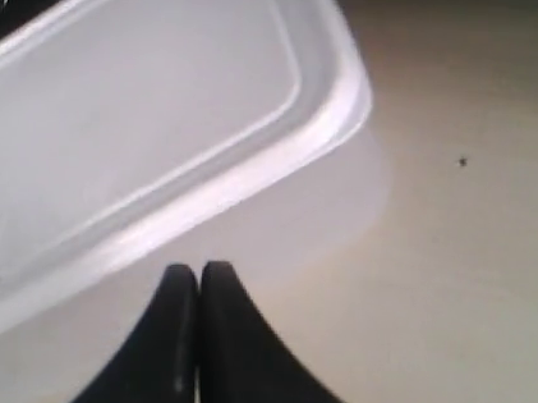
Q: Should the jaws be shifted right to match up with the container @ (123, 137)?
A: no
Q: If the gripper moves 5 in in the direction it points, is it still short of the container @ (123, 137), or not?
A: no
